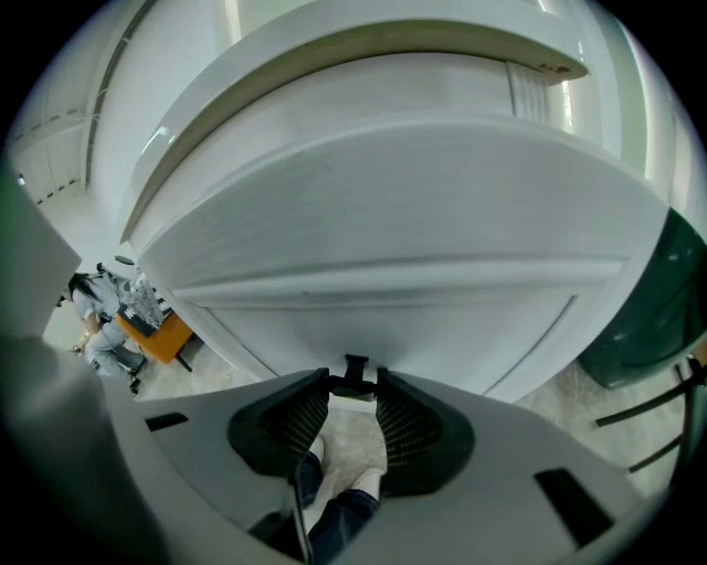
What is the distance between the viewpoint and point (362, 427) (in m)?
0.430

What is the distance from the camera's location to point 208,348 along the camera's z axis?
0.806 metres

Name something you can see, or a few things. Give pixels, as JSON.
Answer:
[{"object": "small black handle", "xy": [355, 371]}]
